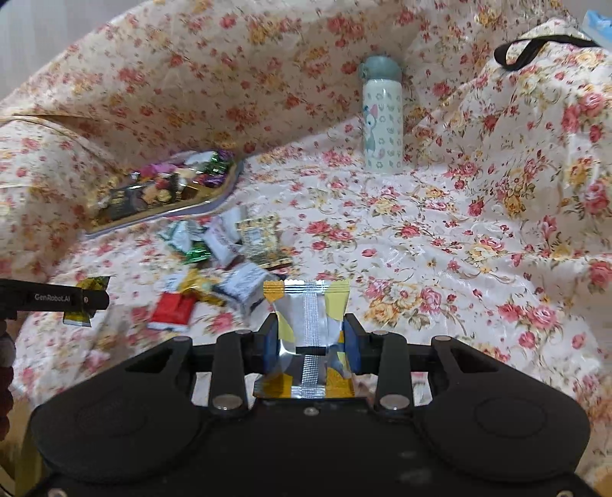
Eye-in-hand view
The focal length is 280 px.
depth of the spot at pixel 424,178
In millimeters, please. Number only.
391
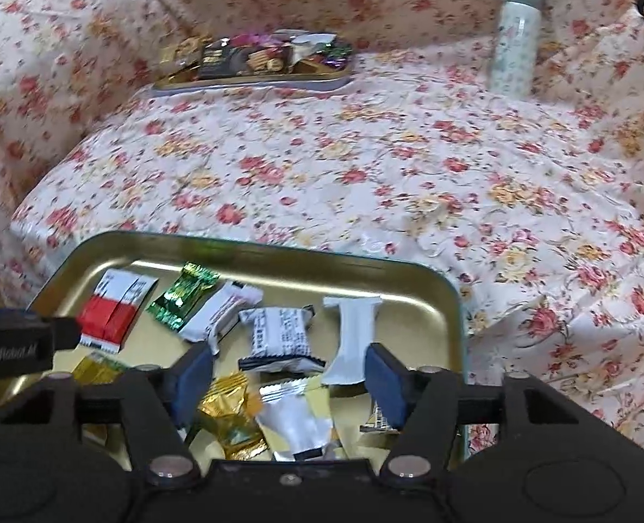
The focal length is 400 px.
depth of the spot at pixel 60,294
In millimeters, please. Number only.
286
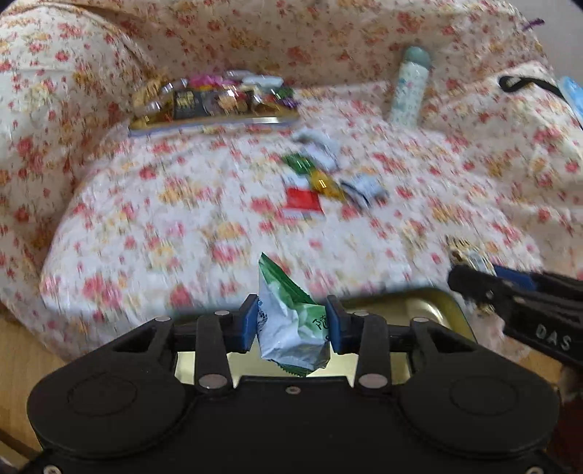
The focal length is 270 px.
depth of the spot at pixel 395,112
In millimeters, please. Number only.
507
